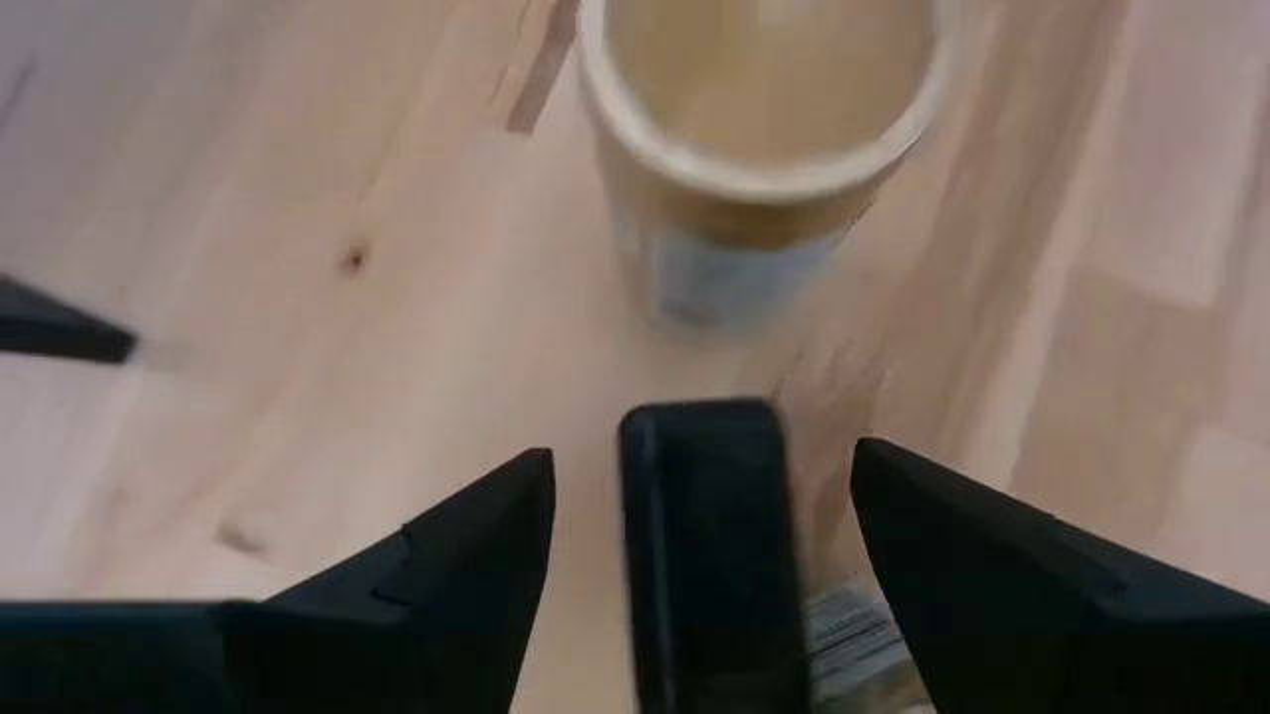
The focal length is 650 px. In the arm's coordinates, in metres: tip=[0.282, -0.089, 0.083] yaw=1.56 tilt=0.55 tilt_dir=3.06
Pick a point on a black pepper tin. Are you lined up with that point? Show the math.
Black pepper tin: pixel (705, 546)
Spot straight below the gripper: (695, 475)
Offset right in the image: about 0.002 m
Offset up in the image: about -0.012 m
Image right, in the arm's axes = (cos(yaw), sin(yaw)) = (cos(1.56), sin(1.56)) = (0.011, 1.000)
Image up, in the arm's axes = (-sin(yaw), cos(yaw)) = (-1.000, 0.011)
Move = offset right * image right + offset up * image up = 0.002 * (0.011, 1.000) + (-0.012) * (-1.000, 0.011) = (0.012, 0.002) m
Goal = tip + move = (0.282, -0.089) + (0.012, 0.002) = (0.294, -0.087) m
Length of the move = sqrt(0.012^2 + 0.002^2) = 0.012 m
Lined up (within 0.02 m)? 0.012 < 0.02, so yes
